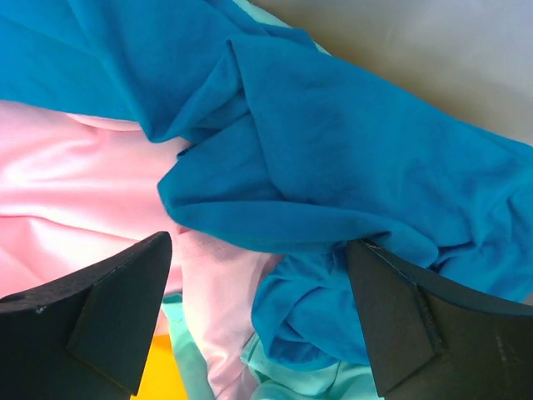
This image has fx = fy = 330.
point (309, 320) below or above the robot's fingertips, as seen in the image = below
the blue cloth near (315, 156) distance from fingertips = 4.5 cm
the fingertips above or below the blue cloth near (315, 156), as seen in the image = below
